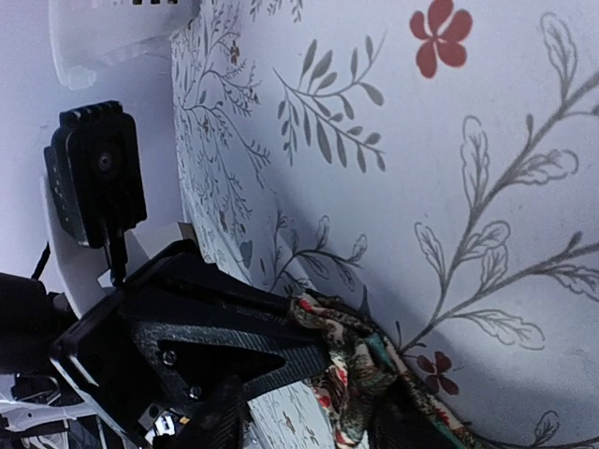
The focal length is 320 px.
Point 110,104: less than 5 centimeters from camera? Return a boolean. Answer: false
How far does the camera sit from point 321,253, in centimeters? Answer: ~11.3 centimeters
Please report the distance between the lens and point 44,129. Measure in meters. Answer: ~0.352 meters
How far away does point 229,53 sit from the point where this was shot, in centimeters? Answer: ~15.8 centimeters
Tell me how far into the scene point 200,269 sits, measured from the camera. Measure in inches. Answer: ~5.2 inches
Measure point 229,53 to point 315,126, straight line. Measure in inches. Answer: ~3.8 inches
